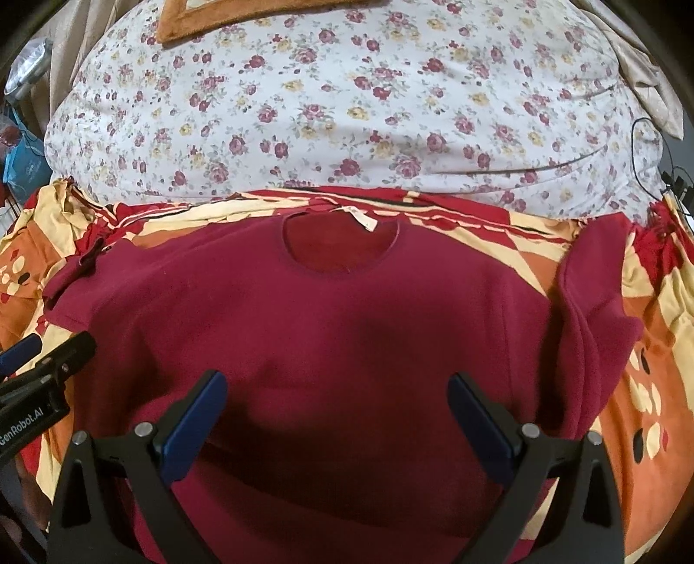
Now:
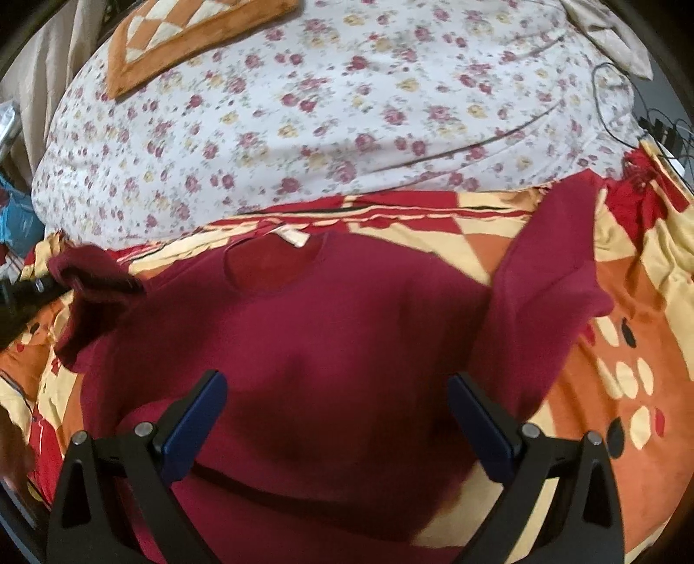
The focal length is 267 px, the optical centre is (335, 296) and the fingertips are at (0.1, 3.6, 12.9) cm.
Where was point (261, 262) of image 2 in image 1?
[324, 239]
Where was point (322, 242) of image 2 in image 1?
[396, 230]
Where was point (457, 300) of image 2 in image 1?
[531, 308]
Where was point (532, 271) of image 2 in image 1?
[579, 295]
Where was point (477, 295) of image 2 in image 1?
[545, 308]
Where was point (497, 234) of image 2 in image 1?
[545, 256]
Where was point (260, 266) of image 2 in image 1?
[323, 243]
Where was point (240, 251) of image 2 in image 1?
[301, 223]
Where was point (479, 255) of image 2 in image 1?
[534, 272]
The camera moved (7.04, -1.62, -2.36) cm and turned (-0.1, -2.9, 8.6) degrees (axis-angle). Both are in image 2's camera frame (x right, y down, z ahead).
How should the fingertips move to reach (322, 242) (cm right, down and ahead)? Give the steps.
In image 1: (396, 230)
Lens distortion: small
Without the rotation = (396, 230) rotated by (0.1, 2.9, -8.6) degrees = (400, 219)
Parallax in x = 400 - 322 = 78 px
Pixels from centre = 400 - 335 = 65 px
Depth = (focal length * move right - pixels from centre * move ahead) / parallax = (267 * 7.04 - 65 * (-2.36)) / 78 = (1879.68 - (-153.4)) / 78 = 2033.08 / 78 = 26.1 cm
Right of the camera = (x - centre x) * depth / focal length = (322 - 335) * 26.1 / 267 = -1.3 cm
Down from the camera = (y - centre y) * depth / focal length = (242 - 296) * 26.1 / 267 = -5.3 cm
Offset = (right, down, depth) - fingertips = (-1.3, -5.3, 26.1) - (0.1, 3.6, 12.9) = (-1.4, -8.9, 13.2) cm
Would the fingertips close on that exact spot? no
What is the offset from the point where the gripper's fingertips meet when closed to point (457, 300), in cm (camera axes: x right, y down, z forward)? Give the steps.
In image 1: (531, 308)
Lens distortion: too large to triangulate
Depth by eye: about 18.4 cm
Right of the camera: about 9.1 cm
Down from the camera: about 0.3 cm
Offset = (right, down, depth) - fingertips = (9.1, 0.3, 18.4) - (0.1, 3.6, 12.9) = (9.0, -3.3, 5.5) cm
Would the fingertips close on that exact spot? no
